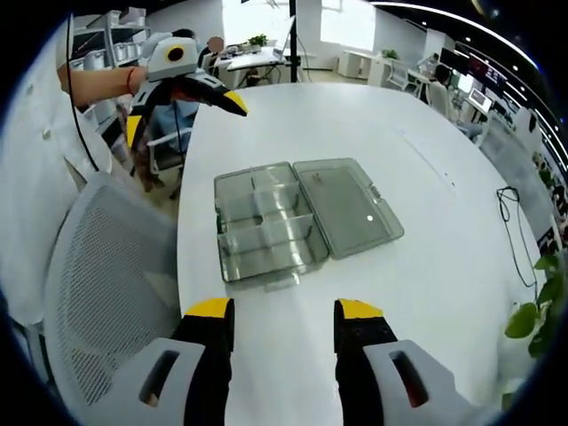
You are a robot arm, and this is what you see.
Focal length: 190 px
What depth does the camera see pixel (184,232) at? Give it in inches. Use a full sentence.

Relative to the camera, pixel (184,232) sits at a depth of 10.1 in.

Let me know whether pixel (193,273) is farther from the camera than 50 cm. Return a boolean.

false

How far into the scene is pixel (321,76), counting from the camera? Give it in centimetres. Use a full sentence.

Seen from the camera, pixel (321,76) lies at a depth of 332.2 cm.

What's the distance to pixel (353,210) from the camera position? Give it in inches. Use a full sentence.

The depth of pixel (353,210) is 9.8 in.

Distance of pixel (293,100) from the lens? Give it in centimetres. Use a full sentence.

Pixel (293,100) has a depth from the camera of 53.6 cm.

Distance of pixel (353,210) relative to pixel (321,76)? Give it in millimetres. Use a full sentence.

The Euclidean distance from pixel (321,76) to pixel (353,210) measures 4472 mm.

